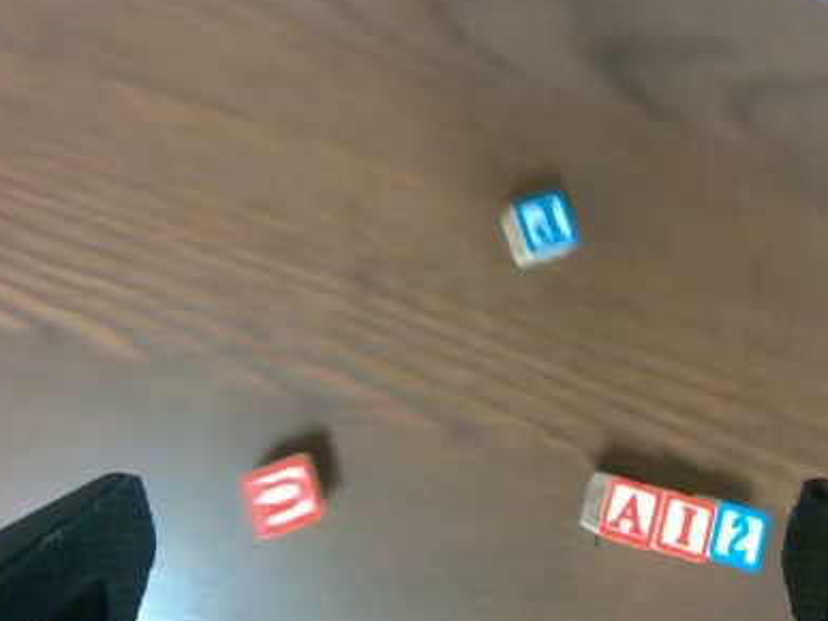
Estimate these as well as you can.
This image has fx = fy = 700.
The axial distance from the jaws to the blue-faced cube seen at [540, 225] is 0.277 metres.
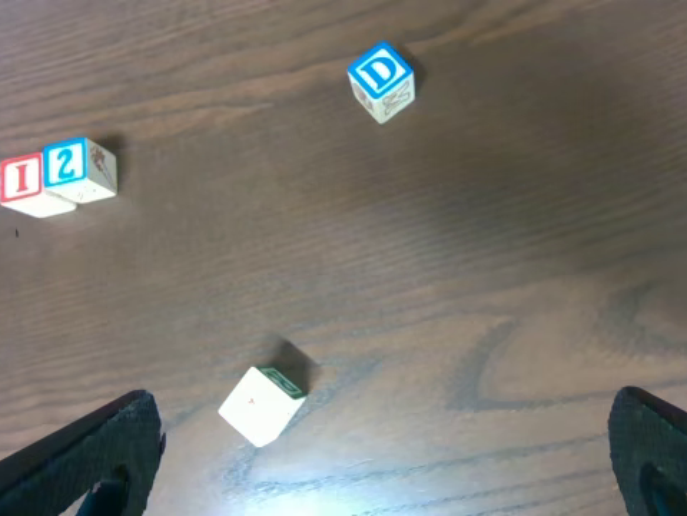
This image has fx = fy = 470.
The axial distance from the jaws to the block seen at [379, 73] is 0.224 metres.
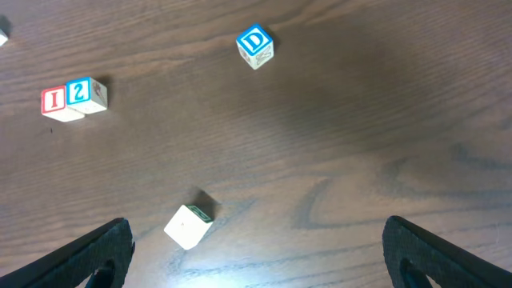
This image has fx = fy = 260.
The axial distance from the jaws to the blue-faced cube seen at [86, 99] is 0.206 metres.
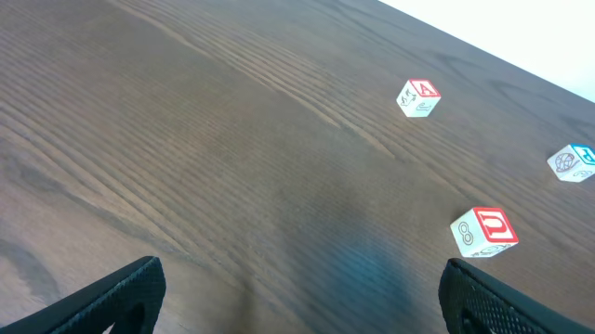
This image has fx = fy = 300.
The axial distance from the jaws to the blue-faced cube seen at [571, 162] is 0.226 metres.
